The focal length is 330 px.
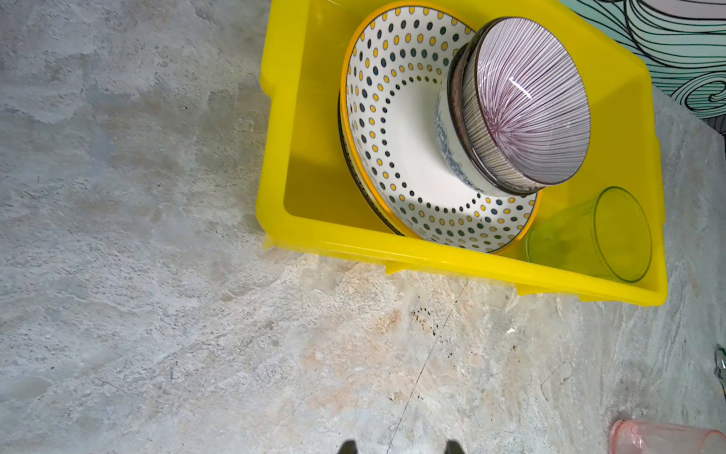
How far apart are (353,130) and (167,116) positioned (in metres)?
0.135

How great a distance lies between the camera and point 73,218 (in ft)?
0.761

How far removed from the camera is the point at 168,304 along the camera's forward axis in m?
0.237

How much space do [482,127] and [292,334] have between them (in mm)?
194

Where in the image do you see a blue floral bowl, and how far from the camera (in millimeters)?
(450, 158), 255 millimeters

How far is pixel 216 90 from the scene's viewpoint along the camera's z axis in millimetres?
282

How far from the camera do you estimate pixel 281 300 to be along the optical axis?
0.857ft

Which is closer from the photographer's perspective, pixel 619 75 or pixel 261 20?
pixel 261 20

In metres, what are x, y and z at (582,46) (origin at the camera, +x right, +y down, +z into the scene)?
(0.217, -0.164, 0.325)

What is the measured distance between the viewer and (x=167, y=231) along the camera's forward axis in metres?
0.247

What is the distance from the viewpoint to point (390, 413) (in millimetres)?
268

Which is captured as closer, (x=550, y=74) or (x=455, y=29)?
(x=550, y=74)

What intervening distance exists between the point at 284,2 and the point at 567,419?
1.416 feet

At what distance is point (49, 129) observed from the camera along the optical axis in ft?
0.788

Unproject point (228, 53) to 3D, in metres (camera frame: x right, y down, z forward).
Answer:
(-0.103, -0.125, 0.292)

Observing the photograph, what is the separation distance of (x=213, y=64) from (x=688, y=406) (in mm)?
693

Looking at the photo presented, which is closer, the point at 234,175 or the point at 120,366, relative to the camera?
the point at 120,366

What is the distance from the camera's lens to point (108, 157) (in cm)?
24.7
